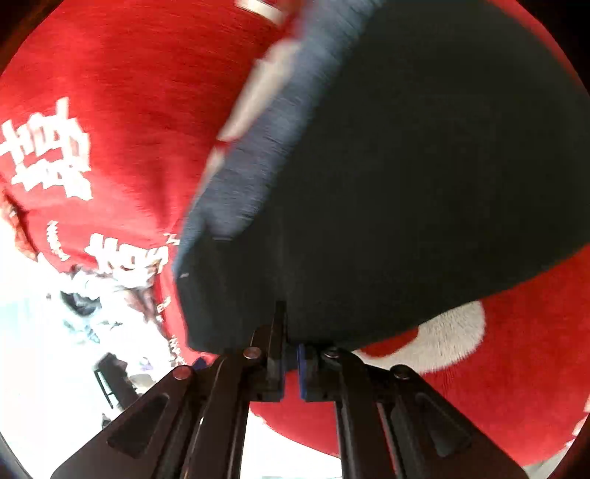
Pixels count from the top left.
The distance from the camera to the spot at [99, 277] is 25.4 in.
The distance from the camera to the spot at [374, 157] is 4.4 in.
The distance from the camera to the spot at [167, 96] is 6.1 in.
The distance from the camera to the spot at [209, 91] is 6.4 in.
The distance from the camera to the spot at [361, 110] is 4.2 in.
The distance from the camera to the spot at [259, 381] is 2.7 in.
